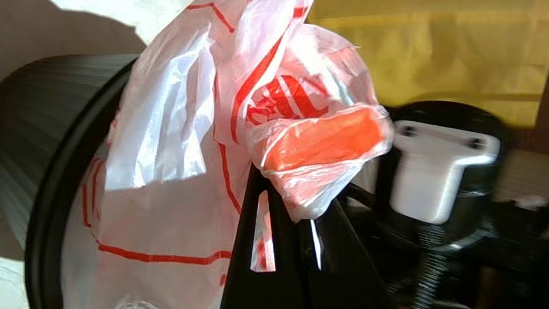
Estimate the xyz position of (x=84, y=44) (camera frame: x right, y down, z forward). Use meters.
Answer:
(-0.217, -0.124, 0.412)

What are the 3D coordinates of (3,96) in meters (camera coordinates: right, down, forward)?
(-0.241, -0.051, 0.315)

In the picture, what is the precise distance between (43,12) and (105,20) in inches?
2.63

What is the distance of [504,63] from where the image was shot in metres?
0.489

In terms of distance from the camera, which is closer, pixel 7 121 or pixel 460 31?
pixel 7 121

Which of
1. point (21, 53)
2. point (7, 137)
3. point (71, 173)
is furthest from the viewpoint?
point (21, 53)

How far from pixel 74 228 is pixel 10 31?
298 millimetres

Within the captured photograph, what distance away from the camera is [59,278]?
0.557ft

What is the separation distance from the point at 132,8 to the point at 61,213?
352 millimetres

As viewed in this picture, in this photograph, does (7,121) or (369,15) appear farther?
(369,15)

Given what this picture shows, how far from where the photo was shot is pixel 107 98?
17.0cm

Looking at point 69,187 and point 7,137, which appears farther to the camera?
point 7,137

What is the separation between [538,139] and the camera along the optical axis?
81.8 cm

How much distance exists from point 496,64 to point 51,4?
1.732 feet

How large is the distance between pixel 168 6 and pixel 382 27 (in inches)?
11.67

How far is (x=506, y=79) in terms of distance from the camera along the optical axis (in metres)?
0.501

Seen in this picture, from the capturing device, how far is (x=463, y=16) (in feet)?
1.593

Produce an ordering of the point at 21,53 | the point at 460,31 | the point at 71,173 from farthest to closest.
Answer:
the point at 460,31
the point at 21,53
the point at 71,173

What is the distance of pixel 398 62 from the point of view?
0.569m

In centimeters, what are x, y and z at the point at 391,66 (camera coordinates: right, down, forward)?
(17.4, -13.2, 58.0)

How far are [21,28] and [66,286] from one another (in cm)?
31.3

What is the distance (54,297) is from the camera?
169 mm

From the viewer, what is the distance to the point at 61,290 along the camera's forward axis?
0.562 ft
